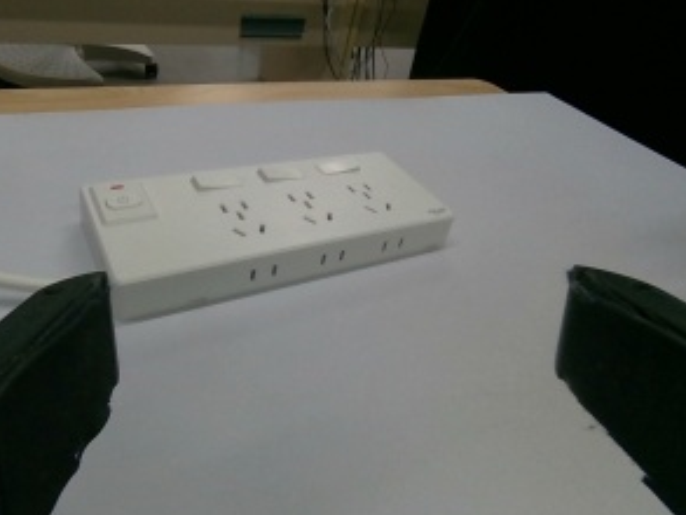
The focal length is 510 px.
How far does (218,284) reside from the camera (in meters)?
0.256

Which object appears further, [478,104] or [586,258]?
[478,104]

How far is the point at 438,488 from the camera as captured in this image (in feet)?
0.687

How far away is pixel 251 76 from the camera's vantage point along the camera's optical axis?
2251 millimetres

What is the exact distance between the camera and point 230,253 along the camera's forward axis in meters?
0.255

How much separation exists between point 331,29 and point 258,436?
65.59 inches

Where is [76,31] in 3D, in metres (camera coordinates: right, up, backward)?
(-0.716, 0.608, -1.289)

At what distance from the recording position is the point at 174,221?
0.264 meters

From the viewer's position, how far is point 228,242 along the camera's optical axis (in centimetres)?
26.1

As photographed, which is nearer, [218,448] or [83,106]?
[218,448]

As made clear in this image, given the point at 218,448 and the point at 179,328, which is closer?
the point at 218,448

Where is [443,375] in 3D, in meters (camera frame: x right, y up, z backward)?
(0.049, -0.059, -0.259)

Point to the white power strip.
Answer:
[268, 221]

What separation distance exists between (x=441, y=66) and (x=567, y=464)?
145.6 centimetres

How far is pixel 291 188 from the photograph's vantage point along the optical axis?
12.40 inches

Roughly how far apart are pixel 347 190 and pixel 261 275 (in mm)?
92

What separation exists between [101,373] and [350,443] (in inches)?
6.04

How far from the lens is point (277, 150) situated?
40.5cm
